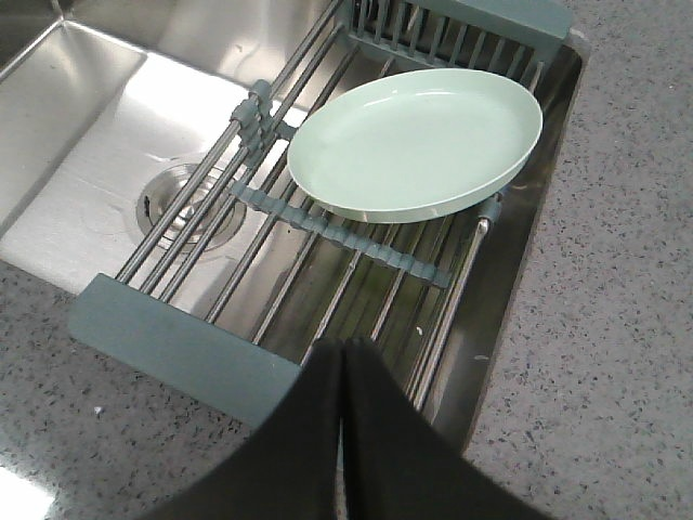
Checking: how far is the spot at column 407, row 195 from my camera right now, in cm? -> 37
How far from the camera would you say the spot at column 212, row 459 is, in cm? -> 25
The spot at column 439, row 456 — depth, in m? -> 0.07
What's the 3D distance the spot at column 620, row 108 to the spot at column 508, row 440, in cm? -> 26
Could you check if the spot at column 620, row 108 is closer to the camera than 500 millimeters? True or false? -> True
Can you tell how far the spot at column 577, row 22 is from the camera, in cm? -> 43
